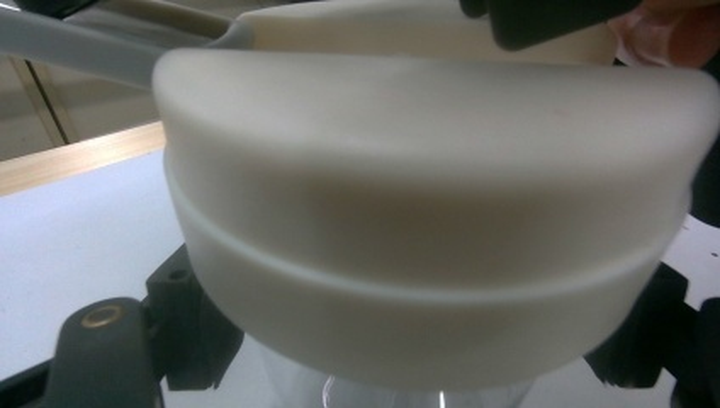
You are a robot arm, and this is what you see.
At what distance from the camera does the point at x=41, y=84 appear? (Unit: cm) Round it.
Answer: approximately 104 centimetres
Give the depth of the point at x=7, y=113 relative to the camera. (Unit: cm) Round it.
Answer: approximately 101 centimetres
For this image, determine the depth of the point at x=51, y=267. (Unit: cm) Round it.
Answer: approximately 17 centimetres
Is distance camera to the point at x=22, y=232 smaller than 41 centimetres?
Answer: yes
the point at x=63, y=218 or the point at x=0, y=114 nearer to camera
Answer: the point at x=63, y=218
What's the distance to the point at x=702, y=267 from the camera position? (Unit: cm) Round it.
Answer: approximately 19 centimetres
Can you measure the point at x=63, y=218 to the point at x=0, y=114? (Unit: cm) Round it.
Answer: approximately 118 centimetres
